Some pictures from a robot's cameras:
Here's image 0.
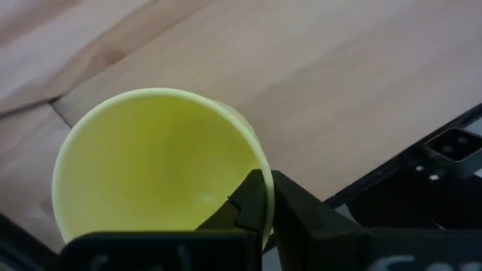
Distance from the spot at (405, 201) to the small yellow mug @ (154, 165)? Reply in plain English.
As the crow flies, the small yellow mug @ (154, 165) to the spot at (405, 201) is 29.1 cm.

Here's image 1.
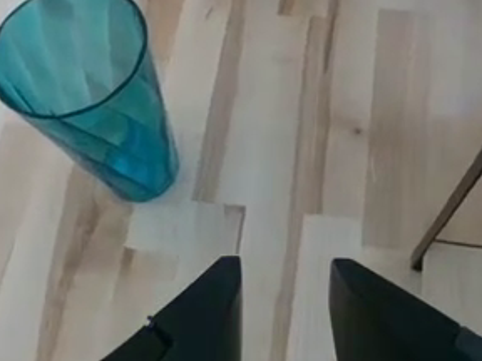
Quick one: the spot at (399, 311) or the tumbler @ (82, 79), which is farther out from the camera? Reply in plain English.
As for the tumbler @ (82, 79) and the spot at (399, 311), the farther away is the tumbler @ (82, 79).

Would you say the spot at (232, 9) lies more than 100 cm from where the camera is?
no

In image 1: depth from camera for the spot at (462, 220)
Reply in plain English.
The estimated depth of the spot at (462, 220) from the camera is 39.9 cm.

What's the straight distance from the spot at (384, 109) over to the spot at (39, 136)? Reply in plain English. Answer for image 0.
Measured in 3D, the distance from the spot at (384, 109) to the spot at (39, 136) is 32.5 cm.

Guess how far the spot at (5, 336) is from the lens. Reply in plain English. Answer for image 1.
The distance from the camera to the spot at (5, 336) is 39.5 cm.

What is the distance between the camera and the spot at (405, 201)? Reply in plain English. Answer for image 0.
Looking through the camera, the spot at (405, 201) is about 28.9 cm away.

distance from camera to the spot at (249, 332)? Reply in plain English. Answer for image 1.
Along the camera's viewing axis, the spot at (249, 332) is 38.1 cm out.

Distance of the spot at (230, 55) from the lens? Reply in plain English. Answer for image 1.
The range from the camera to the spot at (230, 55) is 47.5 cm.

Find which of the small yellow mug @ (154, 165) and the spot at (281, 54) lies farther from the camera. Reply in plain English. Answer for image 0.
Between the small yellow mug @ (154, 165) and the spot at (281, 54), the greater distance from the camera belongs to the spot at (281, 54).

